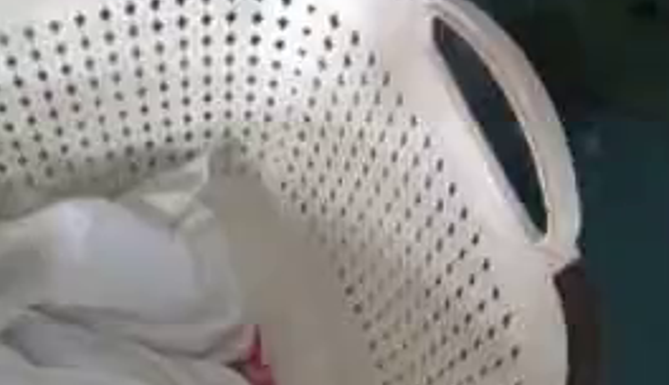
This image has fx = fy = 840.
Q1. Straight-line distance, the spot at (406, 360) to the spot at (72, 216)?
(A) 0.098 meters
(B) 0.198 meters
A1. B

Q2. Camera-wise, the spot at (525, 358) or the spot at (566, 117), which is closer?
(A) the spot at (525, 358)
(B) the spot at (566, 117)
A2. A

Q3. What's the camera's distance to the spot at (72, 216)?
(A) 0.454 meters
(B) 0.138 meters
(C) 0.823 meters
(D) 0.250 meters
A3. A

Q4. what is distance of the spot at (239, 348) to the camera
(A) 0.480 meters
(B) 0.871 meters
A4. A

